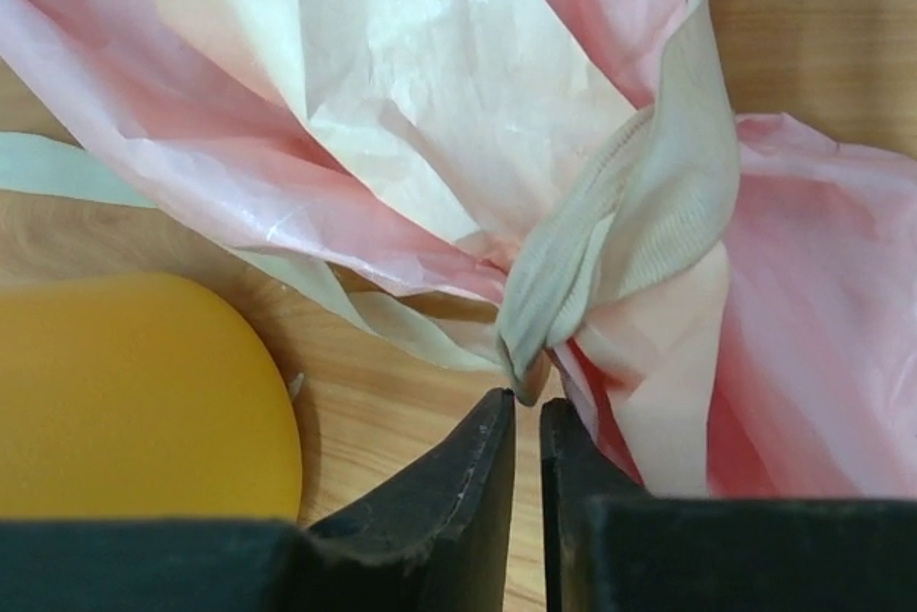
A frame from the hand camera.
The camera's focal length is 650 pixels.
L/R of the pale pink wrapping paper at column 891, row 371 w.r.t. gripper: right
